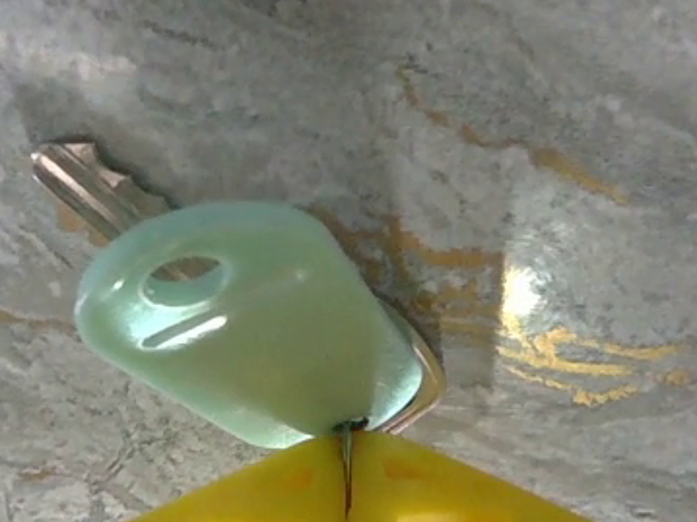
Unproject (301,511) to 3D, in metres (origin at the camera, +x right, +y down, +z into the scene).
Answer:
(-0.004, 0.024, 0.075)

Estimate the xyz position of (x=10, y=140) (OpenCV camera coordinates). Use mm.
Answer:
(-35, -13, 78)

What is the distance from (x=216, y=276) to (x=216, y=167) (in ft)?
0.040

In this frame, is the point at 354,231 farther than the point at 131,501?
No

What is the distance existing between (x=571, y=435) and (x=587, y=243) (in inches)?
1.12

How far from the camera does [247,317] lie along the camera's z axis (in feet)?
0.279

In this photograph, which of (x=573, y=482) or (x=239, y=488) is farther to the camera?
(x=573, y=482)

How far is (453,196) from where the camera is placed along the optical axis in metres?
0.081

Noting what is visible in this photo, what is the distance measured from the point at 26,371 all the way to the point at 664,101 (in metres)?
0.080

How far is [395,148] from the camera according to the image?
7.8 centimetres

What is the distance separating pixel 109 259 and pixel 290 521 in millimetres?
34

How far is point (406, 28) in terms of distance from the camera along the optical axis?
7.1 cm

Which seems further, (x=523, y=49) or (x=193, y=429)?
(x=193, y=429)

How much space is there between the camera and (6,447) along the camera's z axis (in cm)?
10.1

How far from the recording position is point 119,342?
8.8 centimetres

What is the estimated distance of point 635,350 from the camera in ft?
0.300

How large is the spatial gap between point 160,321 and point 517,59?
0.157 ft

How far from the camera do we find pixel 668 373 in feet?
0.307

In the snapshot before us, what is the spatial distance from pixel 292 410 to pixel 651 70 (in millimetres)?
56

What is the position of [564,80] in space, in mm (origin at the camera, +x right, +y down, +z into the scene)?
(21, -18, 74)

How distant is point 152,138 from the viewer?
77 mm
